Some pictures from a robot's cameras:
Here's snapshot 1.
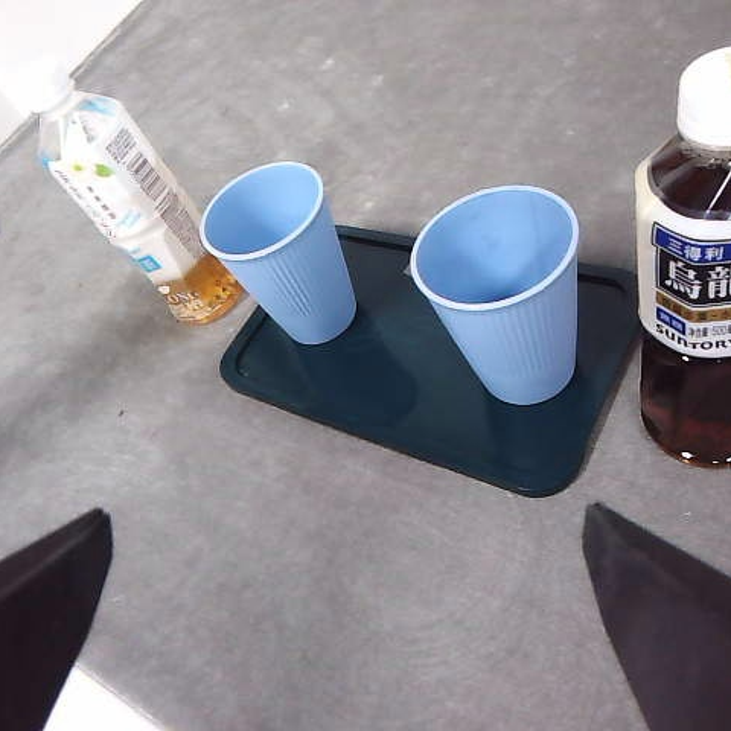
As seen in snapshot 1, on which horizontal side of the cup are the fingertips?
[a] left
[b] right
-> a
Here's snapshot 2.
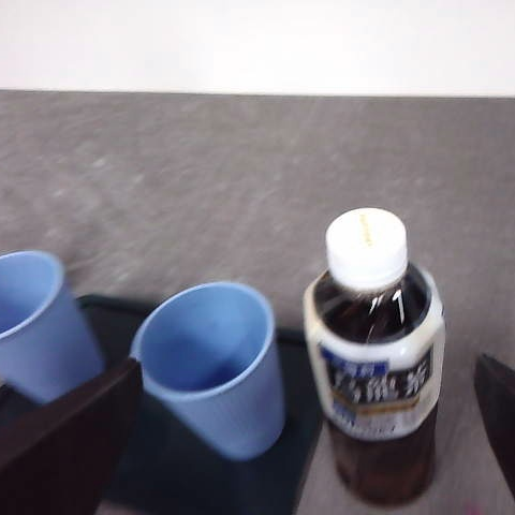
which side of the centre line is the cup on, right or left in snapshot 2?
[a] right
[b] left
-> b
